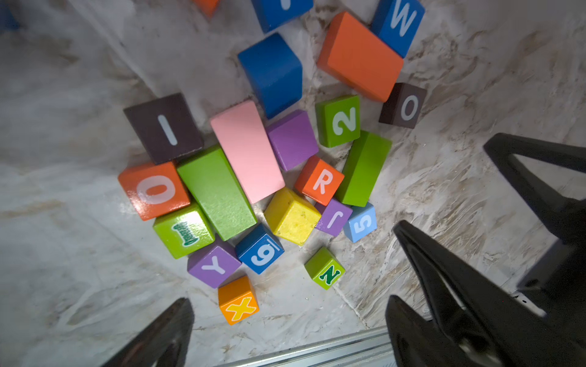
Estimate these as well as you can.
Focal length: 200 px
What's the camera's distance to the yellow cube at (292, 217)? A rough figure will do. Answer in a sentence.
The camera is 15 centimetres from the yellow cube at (292, 217).
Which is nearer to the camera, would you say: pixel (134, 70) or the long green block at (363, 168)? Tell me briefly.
Pixel (134, 70), I think.
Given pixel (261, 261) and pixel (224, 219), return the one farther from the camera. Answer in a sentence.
Pixel (261, 261), it's more distant.
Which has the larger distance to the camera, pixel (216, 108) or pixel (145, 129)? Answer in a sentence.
Pixel (216, 108) is further.
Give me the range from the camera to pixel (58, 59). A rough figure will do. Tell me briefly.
Somewhere near 10 centimetres.
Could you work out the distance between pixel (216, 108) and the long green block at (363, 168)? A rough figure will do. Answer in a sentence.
It comes to 12 centimetres.
